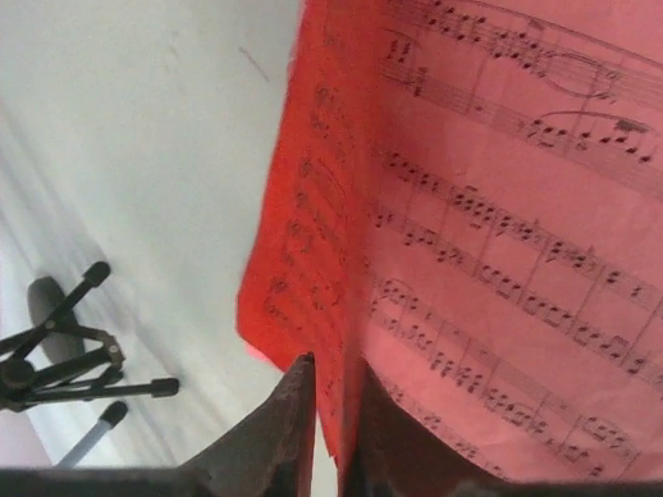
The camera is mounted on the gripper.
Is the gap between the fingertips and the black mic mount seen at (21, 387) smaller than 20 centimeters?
no
